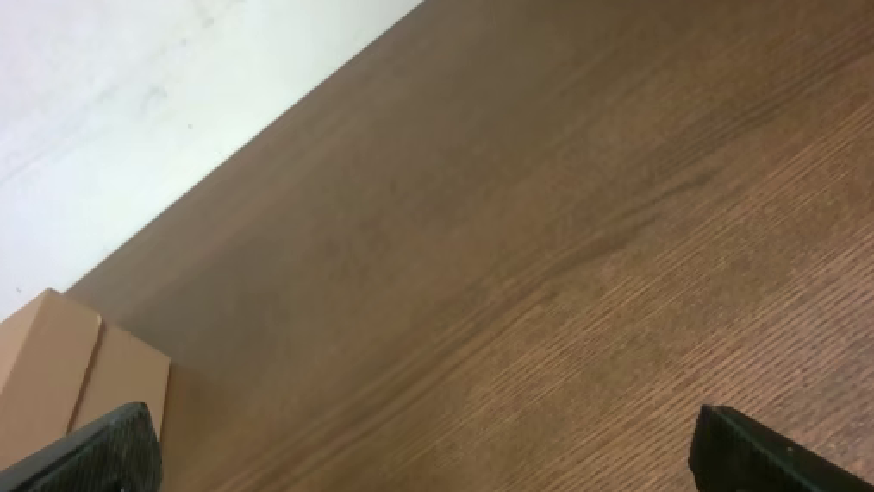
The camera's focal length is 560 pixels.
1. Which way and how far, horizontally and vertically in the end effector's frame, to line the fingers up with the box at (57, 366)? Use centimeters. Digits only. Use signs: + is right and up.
(-22.0, -14.0)
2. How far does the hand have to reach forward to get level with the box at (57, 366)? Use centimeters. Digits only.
18.9
